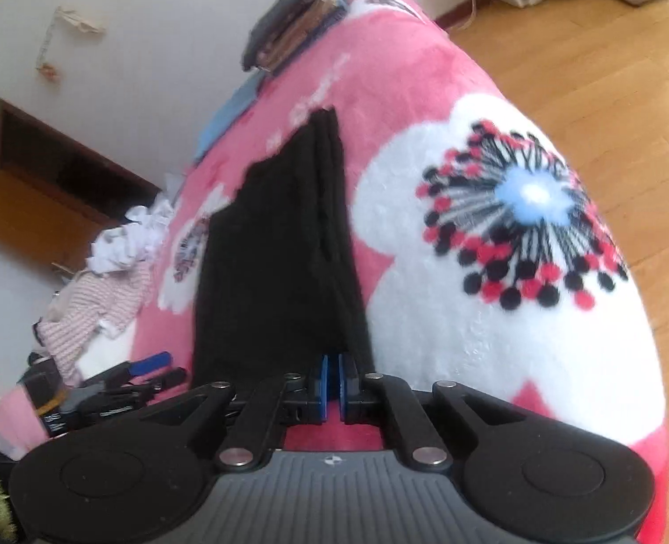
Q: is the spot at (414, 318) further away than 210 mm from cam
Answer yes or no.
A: no
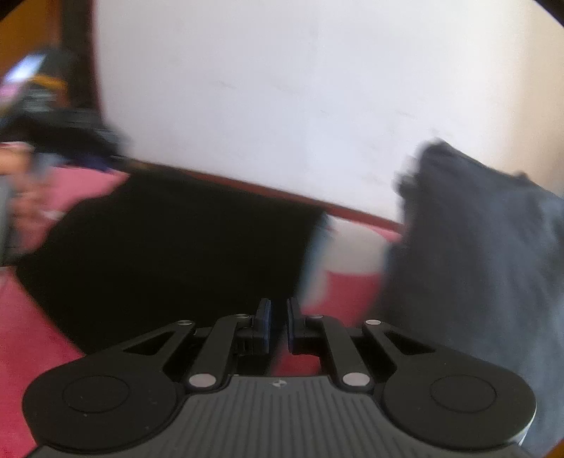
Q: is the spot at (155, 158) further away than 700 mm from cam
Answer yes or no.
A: yes
